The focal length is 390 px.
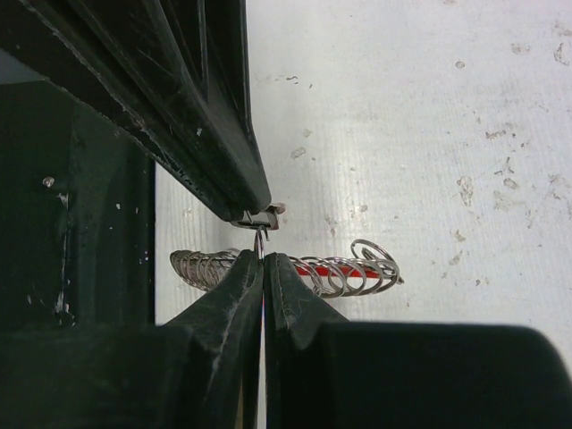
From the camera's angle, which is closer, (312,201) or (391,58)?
(312,201)

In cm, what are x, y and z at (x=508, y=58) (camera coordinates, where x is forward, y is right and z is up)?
(30.7, 17.3, 12.2)

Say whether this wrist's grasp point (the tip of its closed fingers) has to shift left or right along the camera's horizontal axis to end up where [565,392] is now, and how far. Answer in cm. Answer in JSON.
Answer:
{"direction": "right", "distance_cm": 3.1}

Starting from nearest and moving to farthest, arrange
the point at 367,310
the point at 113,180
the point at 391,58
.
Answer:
the point at 367,310 < the point at 113,180 < the point at 391,58

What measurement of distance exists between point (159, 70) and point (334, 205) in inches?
8.19

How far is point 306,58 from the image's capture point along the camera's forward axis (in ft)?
1.015

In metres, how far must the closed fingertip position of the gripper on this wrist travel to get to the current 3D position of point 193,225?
0.144

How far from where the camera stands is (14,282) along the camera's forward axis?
270 mm

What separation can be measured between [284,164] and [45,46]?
21.4cm

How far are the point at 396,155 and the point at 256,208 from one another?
20.3 centimetres

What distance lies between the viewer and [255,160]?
0.119m

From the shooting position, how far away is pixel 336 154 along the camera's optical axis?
0.955 feet

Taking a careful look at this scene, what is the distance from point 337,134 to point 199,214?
11.9 centimetres

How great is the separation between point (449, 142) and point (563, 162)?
8.2 centimetres

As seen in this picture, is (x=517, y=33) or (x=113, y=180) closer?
(x=113, y=180)

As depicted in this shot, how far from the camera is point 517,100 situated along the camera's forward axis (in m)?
0.298

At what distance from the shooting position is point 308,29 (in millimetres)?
315

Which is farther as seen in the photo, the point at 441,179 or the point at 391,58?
the point at 391,58

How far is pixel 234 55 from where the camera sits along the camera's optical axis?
0.124 m

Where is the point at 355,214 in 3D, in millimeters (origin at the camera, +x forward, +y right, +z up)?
(281, 49, 0)

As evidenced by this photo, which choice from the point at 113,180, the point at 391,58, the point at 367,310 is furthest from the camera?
the point at 391,58

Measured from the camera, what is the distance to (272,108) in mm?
300

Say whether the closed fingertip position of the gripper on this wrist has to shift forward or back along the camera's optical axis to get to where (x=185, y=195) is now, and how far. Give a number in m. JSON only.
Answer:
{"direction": "forward", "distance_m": 0.137}

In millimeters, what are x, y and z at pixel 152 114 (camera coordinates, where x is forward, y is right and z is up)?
(95, -33, 25)

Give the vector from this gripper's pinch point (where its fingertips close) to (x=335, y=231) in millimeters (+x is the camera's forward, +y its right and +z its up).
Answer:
(129, 44, 6)

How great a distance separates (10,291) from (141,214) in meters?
0.108

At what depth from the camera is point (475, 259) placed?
0.273 metres
